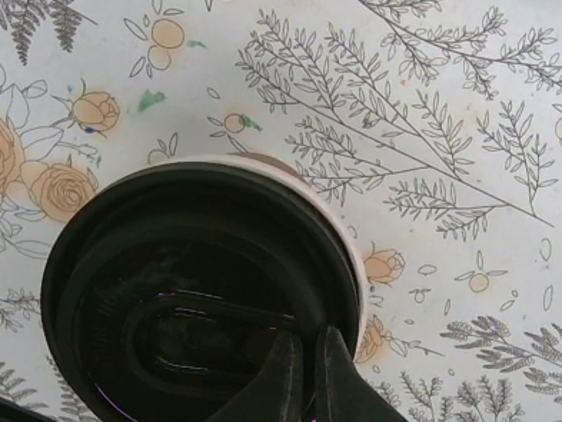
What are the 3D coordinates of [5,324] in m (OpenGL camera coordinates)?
(-0.132, -0.054, -0.272)

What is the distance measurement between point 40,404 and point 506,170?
0.252 meters

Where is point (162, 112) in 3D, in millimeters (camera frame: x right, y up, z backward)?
(-49, 40, -243)

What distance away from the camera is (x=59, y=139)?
248 mm

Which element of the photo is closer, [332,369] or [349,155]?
[332,369]

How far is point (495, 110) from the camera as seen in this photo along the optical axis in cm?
23.5

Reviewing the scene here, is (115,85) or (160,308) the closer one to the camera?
(160,308)

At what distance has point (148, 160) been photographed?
0.248 metres

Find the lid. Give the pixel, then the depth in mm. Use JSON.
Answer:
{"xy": [203, 308], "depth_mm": 140}

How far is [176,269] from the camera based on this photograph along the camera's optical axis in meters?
0.140

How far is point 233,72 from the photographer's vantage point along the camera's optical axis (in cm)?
23.7

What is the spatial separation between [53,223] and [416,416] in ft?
0.651

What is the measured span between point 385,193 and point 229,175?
0.120 metres

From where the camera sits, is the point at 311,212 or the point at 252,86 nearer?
the point at 311,212

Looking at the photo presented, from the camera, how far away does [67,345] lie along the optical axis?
14.8 centimetres

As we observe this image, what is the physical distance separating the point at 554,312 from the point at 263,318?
180 millimetres

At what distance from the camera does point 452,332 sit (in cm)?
26.2

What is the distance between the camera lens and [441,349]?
26.5 cm
